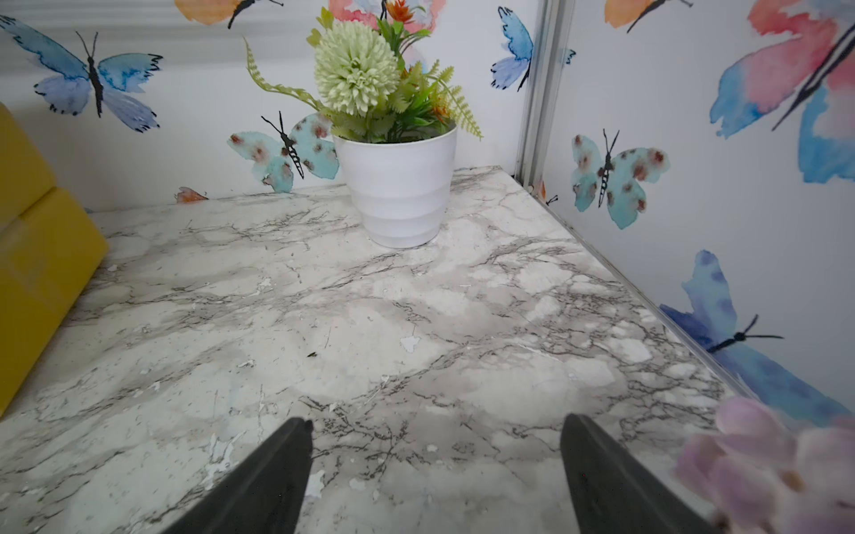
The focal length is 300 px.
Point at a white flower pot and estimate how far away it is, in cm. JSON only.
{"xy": [397, 184], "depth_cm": 28.1}
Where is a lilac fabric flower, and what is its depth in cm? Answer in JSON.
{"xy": [777, 471], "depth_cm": 8.7}
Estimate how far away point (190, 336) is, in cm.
25.2
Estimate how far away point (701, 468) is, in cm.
9.7
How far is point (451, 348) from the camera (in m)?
0.239
